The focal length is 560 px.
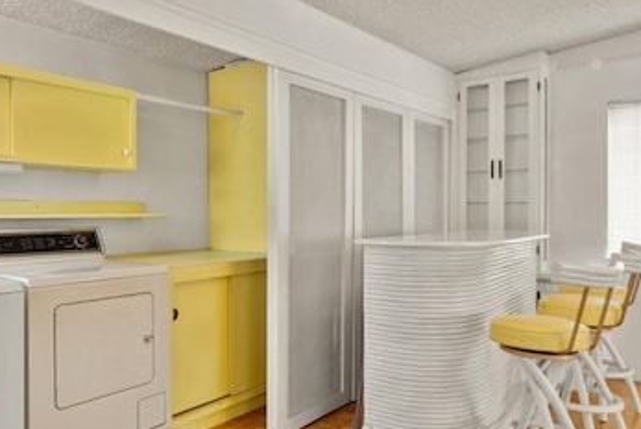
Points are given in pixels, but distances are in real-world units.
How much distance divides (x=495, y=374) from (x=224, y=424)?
151 cm

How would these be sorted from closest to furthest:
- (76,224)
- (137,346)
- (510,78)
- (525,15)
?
(137,346), (76,224), (525,15), (510,78)

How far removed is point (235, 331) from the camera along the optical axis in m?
3.24

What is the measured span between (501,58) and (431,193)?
1.18 metres

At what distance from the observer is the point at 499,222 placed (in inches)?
183

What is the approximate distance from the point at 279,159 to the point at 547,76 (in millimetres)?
2573

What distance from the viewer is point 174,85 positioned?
355cm

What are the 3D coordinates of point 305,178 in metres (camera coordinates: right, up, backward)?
(-0.09, 0.20, -3.17)

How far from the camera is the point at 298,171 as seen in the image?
3113mm

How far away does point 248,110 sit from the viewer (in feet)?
11.5

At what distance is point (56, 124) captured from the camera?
104 inches

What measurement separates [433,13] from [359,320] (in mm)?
1961

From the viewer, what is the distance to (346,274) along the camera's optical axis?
3535 millimetres

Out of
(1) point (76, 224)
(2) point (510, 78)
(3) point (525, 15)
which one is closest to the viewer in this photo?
(1) point (76, 224)

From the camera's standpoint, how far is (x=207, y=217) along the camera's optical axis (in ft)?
12.4

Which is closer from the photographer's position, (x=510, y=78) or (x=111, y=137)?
(x=111, y=137)

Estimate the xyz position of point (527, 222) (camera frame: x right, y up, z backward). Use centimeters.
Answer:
(160, -6, -453)

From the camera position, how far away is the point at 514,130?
4.60 metres

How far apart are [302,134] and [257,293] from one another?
1006mm

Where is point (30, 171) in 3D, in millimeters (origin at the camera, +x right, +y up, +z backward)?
(-1528, 229, -2797)

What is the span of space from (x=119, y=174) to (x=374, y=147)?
5.47 feet

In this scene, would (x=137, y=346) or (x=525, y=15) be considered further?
(x=525, y=15)

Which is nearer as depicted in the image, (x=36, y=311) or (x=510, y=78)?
(x=36, y=311)
